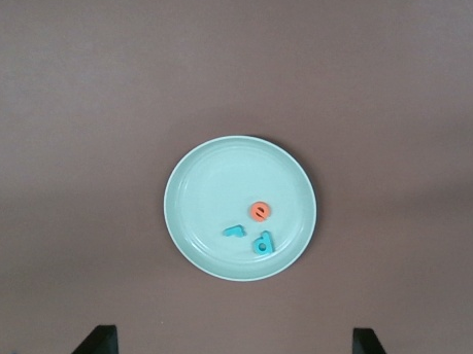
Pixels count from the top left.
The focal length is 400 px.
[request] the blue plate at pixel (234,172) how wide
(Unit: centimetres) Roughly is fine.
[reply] 20 cm
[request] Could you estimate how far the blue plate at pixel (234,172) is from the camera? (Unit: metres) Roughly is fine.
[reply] 0.52 m
